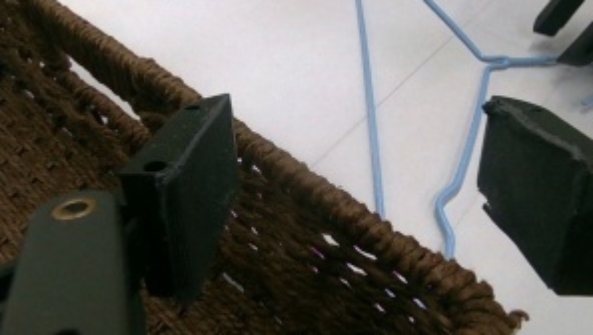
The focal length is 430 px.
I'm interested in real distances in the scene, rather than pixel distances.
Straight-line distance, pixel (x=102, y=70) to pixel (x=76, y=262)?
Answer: 5.5 inches
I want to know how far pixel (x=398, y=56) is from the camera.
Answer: 13.3 inches
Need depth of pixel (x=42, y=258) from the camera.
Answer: 2.7 inches
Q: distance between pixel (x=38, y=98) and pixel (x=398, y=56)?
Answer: 10.2 inches
